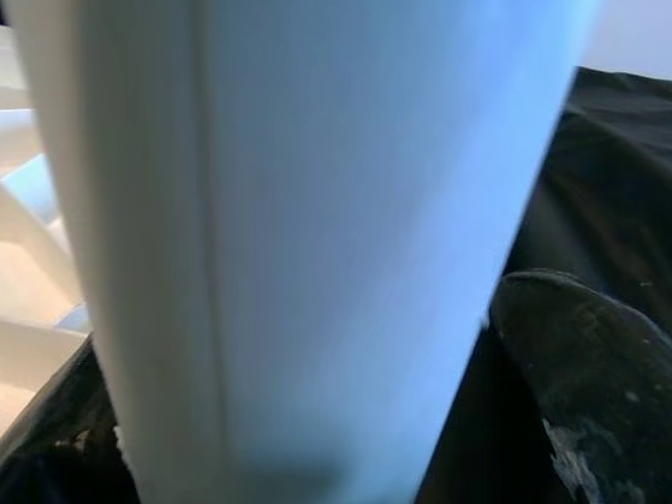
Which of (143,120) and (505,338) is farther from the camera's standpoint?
(505,338)

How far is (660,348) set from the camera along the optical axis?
0.206ft

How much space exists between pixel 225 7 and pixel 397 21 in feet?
0.051

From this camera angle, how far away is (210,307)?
0.054 meters

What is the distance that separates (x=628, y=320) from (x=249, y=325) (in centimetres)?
5.0

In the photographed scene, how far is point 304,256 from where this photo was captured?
0.167ft

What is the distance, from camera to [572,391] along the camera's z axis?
6.5cm

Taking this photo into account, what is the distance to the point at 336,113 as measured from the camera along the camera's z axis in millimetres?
48

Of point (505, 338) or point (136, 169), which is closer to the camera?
point (136, 169)

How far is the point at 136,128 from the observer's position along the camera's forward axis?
49mm

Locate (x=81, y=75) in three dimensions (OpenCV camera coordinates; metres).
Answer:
(-0.033, -0.023, 0.061)

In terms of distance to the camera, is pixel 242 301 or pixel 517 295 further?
pixel 517 295

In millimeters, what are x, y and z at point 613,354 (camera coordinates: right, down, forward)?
(36, 13, 64)

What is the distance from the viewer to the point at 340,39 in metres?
0.045

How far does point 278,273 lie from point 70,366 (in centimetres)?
3.6

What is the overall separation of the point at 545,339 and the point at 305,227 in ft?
0.135

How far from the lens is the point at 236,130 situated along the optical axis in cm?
4.8

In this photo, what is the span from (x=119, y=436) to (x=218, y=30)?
5.1cm

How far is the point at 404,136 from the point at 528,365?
1.58 inches

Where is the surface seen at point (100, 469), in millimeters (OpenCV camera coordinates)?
(-30, 27, 60)

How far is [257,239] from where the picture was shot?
51 mm
